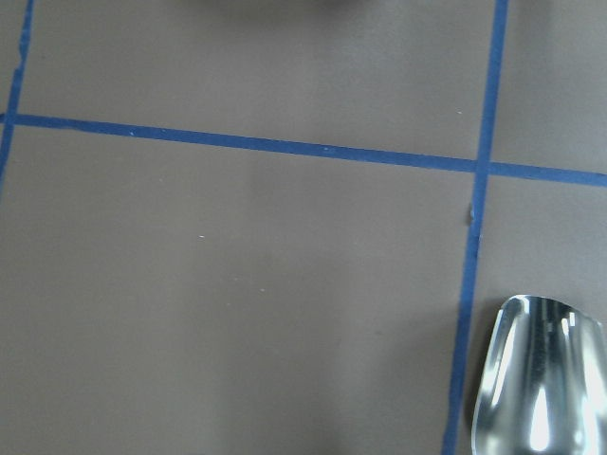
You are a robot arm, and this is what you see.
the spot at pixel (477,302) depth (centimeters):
33.3
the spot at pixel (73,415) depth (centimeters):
35.7
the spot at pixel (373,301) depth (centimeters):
34.1
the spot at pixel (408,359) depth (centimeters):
33.6
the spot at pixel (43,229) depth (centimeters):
37.0
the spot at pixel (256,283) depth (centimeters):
35.0
